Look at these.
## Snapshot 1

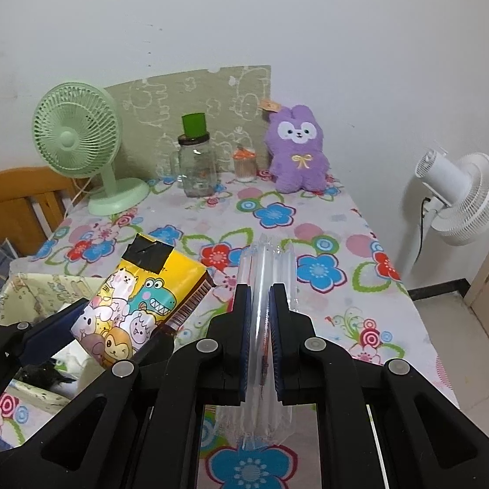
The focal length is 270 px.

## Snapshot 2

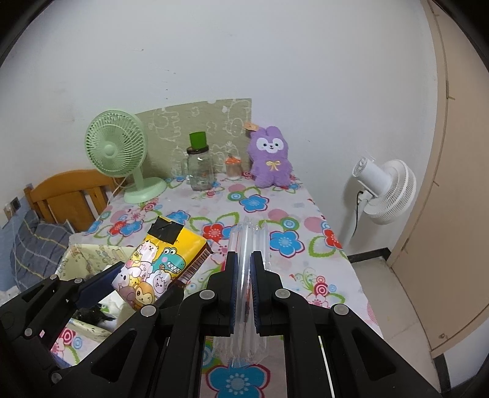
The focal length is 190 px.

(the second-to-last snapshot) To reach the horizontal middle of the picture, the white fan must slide left.
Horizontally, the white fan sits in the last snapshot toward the right.
